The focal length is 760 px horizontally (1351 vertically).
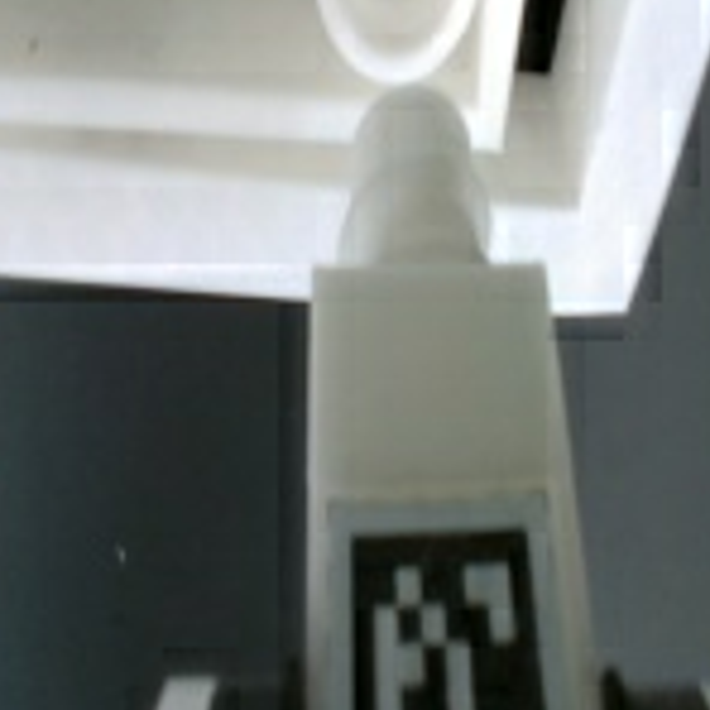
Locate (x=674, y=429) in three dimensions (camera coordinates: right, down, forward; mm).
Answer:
(108, 14, 251)

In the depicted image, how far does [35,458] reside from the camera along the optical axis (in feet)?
0.787

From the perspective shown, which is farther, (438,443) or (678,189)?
(678,189)

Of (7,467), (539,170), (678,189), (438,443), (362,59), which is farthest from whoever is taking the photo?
(7,467)

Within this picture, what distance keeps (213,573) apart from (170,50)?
5.33 inches

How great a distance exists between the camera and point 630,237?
176 millimetres

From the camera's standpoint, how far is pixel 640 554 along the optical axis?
281mm

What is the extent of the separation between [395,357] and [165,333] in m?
0.147

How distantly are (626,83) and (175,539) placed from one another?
17.1 centimetres

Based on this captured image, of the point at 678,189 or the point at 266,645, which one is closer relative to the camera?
the point at 678,189

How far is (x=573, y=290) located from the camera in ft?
0.599

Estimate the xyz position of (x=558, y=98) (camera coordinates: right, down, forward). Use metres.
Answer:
(0.049, -0.035, 0.180)

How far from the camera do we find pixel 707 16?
0.151 m

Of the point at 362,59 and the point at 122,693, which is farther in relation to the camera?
the point at 122,693

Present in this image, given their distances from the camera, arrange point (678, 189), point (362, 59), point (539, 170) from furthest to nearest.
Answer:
point (678, 189)
point (539, 170)
point (362, 59)

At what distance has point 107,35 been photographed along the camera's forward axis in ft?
0.530

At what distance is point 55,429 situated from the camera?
235 millimetres

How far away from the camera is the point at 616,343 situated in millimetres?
232

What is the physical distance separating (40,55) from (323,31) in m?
0.058

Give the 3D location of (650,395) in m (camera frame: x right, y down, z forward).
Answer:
(0.096, 0.008, 0.243)

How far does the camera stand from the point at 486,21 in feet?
0.499
